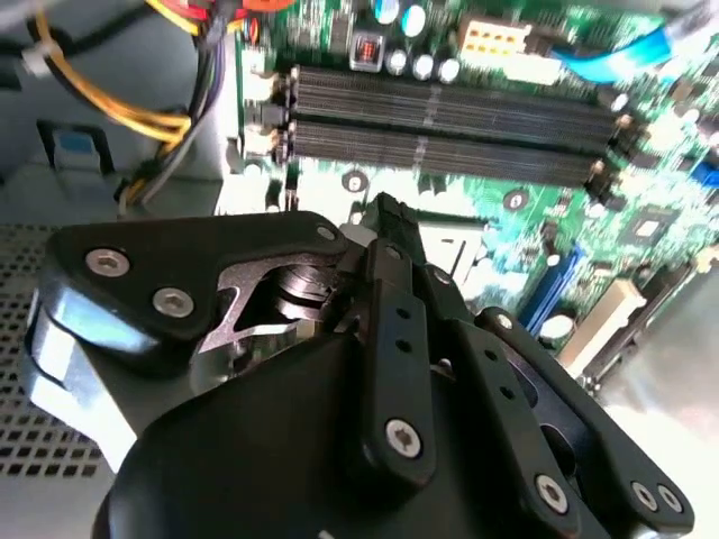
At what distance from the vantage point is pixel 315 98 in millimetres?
164

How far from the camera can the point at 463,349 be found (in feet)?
0.317

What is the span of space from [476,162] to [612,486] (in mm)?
132

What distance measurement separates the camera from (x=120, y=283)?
7.2cm

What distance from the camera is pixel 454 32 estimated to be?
15.5 centimetres

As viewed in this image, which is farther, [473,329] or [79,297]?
[473,329]

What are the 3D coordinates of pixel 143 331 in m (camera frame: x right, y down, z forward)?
(-0.033, 0.010, 0.068)

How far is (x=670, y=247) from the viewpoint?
22.9 cm

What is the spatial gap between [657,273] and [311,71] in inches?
8.32

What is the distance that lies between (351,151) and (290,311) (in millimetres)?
89

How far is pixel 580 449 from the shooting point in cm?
9.6

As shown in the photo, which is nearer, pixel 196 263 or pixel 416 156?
pixel 196 263

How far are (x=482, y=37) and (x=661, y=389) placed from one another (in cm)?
24.9

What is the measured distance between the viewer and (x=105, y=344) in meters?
0.070

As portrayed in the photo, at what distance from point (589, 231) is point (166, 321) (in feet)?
0.691

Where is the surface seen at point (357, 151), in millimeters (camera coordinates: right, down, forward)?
(0, -47, 180)

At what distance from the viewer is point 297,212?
0.389 feet

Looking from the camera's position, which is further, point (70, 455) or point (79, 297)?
point (70, 455)

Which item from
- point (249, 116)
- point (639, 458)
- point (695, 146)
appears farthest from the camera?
point (695, 146)

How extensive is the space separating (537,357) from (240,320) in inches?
2.95

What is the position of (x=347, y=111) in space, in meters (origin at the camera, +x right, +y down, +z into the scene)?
(-0.004, -0.059, 0.168)

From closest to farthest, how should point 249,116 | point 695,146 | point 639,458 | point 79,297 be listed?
point 79,297 < point 639,458 < point 249,116 < point 695,146

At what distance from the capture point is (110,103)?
0.386 ft
